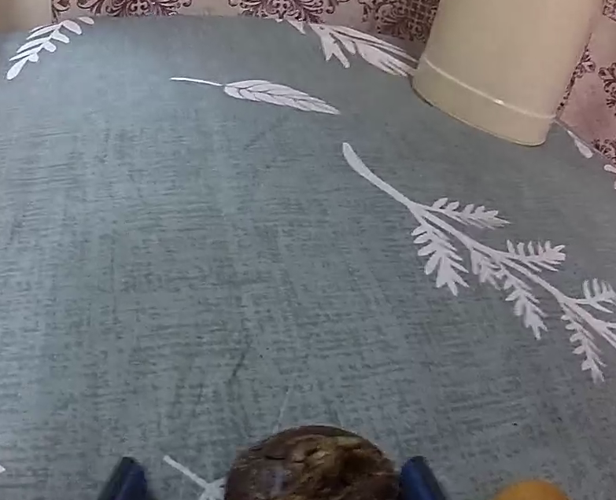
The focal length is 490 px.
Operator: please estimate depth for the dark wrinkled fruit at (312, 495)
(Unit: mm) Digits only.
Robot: 95
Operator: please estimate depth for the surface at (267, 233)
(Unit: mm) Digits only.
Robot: 198
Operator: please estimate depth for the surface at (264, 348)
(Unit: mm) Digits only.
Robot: 154
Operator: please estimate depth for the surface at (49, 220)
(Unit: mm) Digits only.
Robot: 183
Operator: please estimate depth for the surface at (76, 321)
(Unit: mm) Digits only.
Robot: 147
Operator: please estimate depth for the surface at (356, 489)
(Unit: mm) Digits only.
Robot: 97
